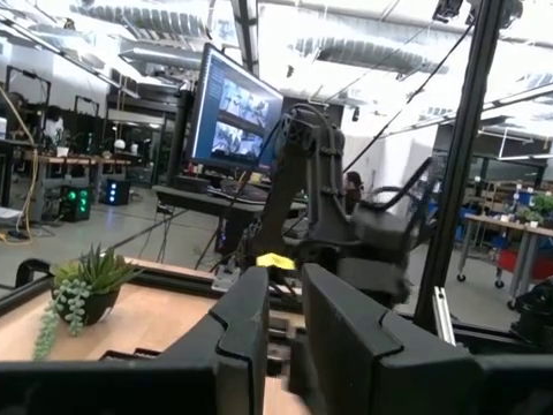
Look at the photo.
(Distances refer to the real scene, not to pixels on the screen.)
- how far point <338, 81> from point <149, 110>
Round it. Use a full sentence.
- Taking depth into account, point <338, 81> and point <149, 110> are 2.7 m apart.
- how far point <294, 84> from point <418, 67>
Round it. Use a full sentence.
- Taking depth into account, point <294, 84> and point <418, 67> are 1.5 m apart.
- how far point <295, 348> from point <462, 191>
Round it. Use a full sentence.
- Taking depth into account, point <295, 348> and point <462, 191> are 0.6 m apart.
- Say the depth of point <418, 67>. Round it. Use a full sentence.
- Point <418, 67> appears at a camera distance of 4.3 m.
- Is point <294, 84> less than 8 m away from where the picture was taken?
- yes
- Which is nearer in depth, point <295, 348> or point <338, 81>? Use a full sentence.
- Looking at point <295, 348> and point <338, 81>, the camera sits closer to point <295, 348>.
